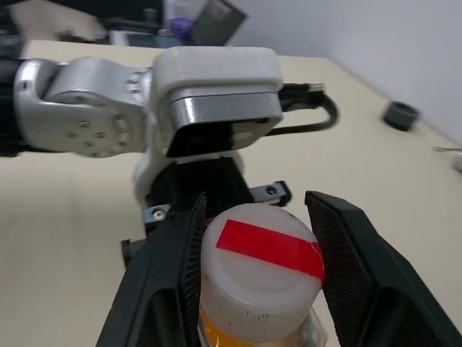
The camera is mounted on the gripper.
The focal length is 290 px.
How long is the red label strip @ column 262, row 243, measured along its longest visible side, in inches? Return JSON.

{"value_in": 1.2}

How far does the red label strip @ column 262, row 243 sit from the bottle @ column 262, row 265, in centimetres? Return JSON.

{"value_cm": 0.7}

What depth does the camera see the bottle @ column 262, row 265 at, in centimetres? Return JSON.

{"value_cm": 8.1}

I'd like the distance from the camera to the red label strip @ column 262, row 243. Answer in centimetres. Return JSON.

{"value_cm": 8.5}

